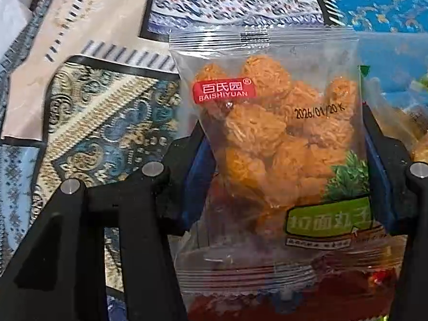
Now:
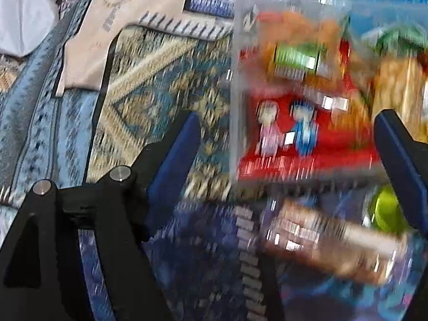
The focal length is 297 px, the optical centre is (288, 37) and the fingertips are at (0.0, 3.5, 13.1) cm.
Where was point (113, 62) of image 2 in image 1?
[52, 108]
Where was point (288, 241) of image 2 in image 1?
out of view
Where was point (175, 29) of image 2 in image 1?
[128, 61]
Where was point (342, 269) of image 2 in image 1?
out of view
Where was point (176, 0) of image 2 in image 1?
[130, 22]
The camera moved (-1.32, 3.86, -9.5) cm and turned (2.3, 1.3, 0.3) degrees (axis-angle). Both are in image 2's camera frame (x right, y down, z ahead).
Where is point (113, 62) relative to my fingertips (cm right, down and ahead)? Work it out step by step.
Same point in image 1: (52, 108)
Lens distortion: too large to triangulate
Depth by eye ≈ 26.4 cm
Right of the camera ≈ -17.8 cm
Down from the camera ≈ 2.6 cm
From the fingertips = (right, down, depth) − fingertips = (-17.8, 2.6, 26.4) − (0.0, 3.5, 13.1) = (-17.8, -0.9, 13.3) cm
Between the fingers? no
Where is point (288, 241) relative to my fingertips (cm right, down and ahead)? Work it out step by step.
Same point in image 1: out of view, so can't triangulate
Depth by eye ≈ 16.7 cm
Right of the camera ≈ 0.0 cm
Down from the camera ≈ 13.8 cm
From the fingertips = (right, down, depth) − fingertips = (0.0, 13.8, 16.7) − (0.0, 3.5, 13.1) = (0.0, 10.3, 3.6) cm
Between the fingers? no
